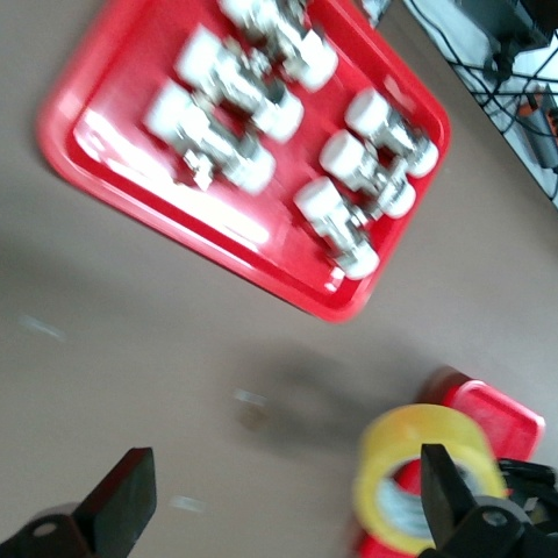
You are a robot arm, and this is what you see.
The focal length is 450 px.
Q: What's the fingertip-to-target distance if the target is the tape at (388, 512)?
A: About 251 millimetres from the tape at (388, 512).
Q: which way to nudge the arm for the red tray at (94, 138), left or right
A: Left, as far as I can tell.
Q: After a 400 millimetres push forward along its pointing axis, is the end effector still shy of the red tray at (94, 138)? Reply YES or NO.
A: NO
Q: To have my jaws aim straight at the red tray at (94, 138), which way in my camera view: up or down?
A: Up from the camera's view.
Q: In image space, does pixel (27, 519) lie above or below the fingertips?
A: Pixel (27, 519) appears below the fingertips in the picture.
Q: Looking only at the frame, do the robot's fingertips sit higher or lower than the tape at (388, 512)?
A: The robot's fingertips are higher in the frame.
